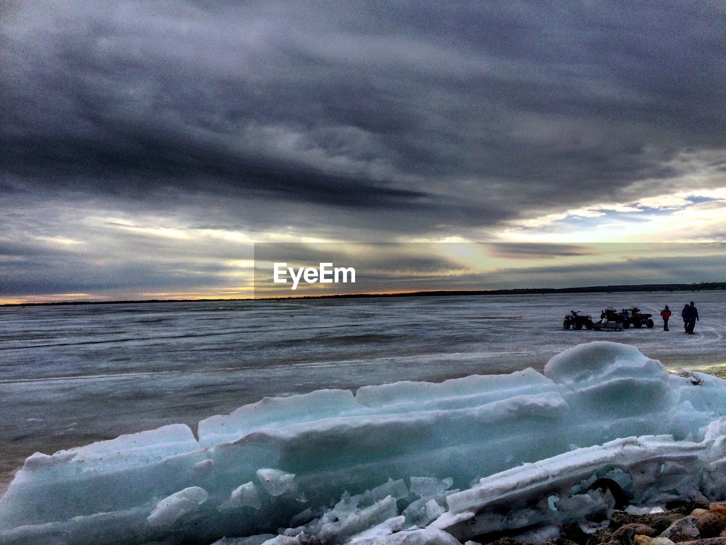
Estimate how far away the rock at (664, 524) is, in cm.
331.8
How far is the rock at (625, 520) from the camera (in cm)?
347.9
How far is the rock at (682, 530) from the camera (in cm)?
301.8
